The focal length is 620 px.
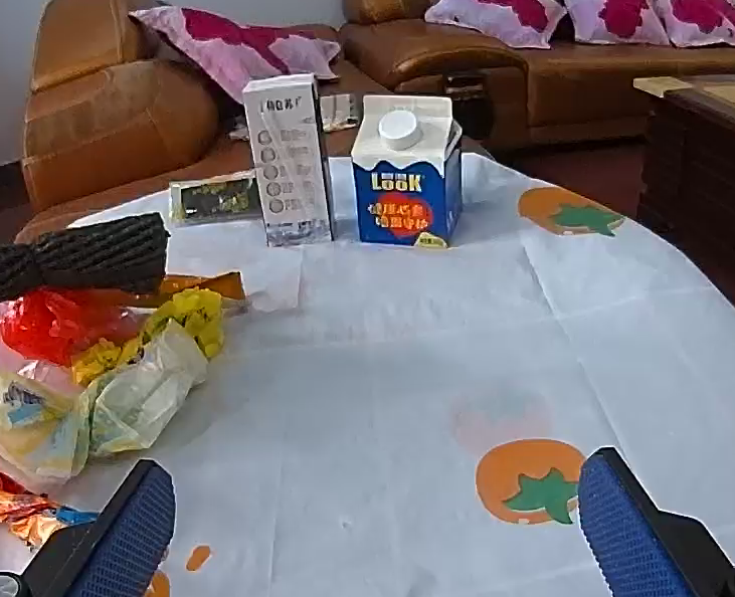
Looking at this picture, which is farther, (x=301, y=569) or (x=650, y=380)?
(x=650, y=380)

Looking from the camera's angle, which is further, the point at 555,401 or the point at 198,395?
the point at 198,395

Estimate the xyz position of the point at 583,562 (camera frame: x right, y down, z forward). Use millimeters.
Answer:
(90, 109, 231)

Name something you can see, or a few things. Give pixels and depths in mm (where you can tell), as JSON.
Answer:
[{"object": "tall white box", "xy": [291, 164], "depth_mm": 466}, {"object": "blue milk carton", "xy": [406, 174], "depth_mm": 455}, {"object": "white tomato-print cloth", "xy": [399, 365], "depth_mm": 361}, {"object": "black foam net roll", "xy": [64, 264]}]

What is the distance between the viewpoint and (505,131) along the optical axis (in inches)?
82.92

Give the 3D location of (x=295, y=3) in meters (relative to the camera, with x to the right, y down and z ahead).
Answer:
(-0.329, -1.338, 2.586)

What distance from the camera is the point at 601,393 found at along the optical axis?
1.044 ft

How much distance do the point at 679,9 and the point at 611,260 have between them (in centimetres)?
263.0

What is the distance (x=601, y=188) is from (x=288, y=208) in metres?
1.709

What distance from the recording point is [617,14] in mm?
2277

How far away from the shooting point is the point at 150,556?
9.5 cm

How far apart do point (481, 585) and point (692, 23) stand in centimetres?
285.0

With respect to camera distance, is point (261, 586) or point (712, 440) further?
point (712, 440)

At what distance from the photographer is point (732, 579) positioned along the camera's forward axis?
0.068 m

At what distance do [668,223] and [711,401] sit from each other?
5.042ft

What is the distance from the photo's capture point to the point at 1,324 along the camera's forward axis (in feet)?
1.040

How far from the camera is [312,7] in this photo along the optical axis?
2.615m

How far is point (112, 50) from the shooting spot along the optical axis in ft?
4.504
